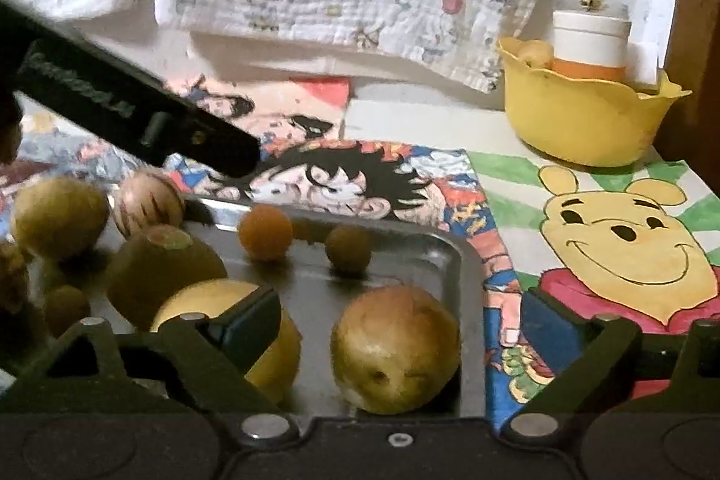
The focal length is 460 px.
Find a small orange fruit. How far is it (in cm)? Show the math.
Position in the image: (266, 231)
Endpoints: (266, 205), (266, 262)
Apparent size = 262 − 205 = 57 px
Real size ≈ 3.5 cm
Distance from the camera = focal length × real size ÷ apparent size = 460 × 3.5 ÷ 57 = 28.2 cm
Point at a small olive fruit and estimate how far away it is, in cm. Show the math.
Position in the image: (347, 250)
Endpoints: (344, 277), (350, 225)
Apparent size = √((350 − 344)² + (277 − 225)²) = 52 px
Real size ≈ 3.1 cm
Distance from the camera = focal length × real size ÷ apparent size = 460 × 3.1 ÷ 52 = 27.4 cm
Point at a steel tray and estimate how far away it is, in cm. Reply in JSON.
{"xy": [466, 270], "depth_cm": 25.5}
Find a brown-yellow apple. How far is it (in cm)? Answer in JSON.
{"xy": [395, 349], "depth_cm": 15.3}
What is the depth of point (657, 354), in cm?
7.6
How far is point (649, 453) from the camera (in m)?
0.04
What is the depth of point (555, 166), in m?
0.45
